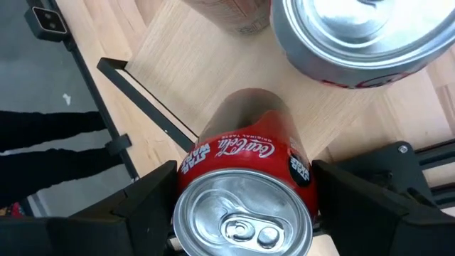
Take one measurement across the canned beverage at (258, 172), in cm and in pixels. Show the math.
Actual size ≈ 5.3 cm
Endpoints: (178, 172), (311, 172)
Apparent size = 311 − 178 = 133 px
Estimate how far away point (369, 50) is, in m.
0.072
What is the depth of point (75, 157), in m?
1.018
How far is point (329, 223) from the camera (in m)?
0.090
